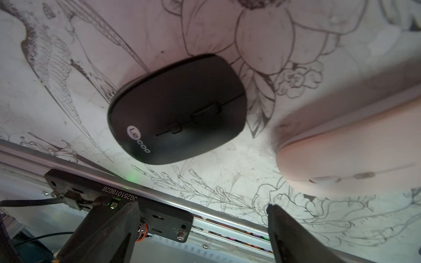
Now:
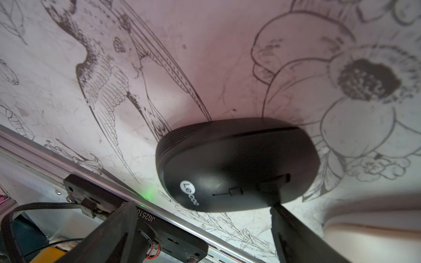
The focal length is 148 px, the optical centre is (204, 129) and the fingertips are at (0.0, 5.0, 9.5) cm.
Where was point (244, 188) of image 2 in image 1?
[180, 121]
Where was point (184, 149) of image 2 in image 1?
[121, 95]
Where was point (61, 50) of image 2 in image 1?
[4, 31]
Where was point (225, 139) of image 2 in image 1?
[153, 76]
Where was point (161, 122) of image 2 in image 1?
[108, 85]
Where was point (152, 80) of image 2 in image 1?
[87, 41]
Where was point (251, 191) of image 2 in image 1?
[188, 124]
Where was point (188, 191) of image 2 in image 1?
[135, 136]
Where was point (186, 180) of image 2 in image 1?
[130, 125]
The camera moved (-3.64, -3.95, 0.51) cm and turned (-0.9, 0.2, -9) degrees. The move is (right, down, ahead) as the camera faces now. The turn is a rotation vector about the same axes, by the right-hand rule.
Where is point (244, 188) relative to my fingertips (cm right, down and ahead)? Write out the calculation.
Match in image 1: (180, 121)
Lens distortion: small
With the camera's turn undone = (180, 121) rotated by (0.9, -0.2, 9) degrees = (181, 115)
Shift in y = 115 - 188 = -73 px
Pixels from centre = 115 - 129 = -14 px
Depth = (focal length × move down - pixels from centre × move ahead) / shift = (148 × (-3.95) - (-14) × 0.51) / (-73) = (-584.6 - (-7.14)) / (-73) = -577.46 / (-73) = 7.9 cm
Right of the camera ≈ 2.1 cm
Down from the camera ≈ 3.0 cm
Offset = (right, down, depth) - fingertips = (2.1, 3.0, 7.9) - (0.0, 5.0, 9.5) = (2.1, -2.0, -1.6) cm
Is that point where the fingertips would close? no
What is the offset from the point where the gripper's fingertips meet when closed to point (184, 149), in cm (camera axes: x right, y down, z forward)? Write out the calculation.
Match in image 1: (121, 95)
Lens distortion: small
With the camera's turn undone = (121, 95) rotated by (0.9, -0.2, 9) degrees = (127, 80)
Shift in y = 80 - 149 = -69 px
Pixels from centre = 80 - 129 = -49 px
Depth = (focal length × move down - pixels from centre × move ahead) / shift = (148 × (-3.95) - (-49) × 0.51) / (-69) = (-584.6 - (-24.99)) / (-69) = -559.61 / (-69) = 8.1 cm
Right of the camera = (x - centre x) × depth / focal length = (184 - 204) × 8.1 / 148 = -1.1 cm
Down from the camera = (y - centre y) × depth / focal length = (149 - 129) × 8.1 / 148 = 1.1 cm
Offset = (right, down, depth) - fingertips = (-1.1, 1.1, 8.1) - (0.0, 5.0, 9.5) = (-1.1, -3.9, -1.4) cm
Is that point where the fingertips would close? no
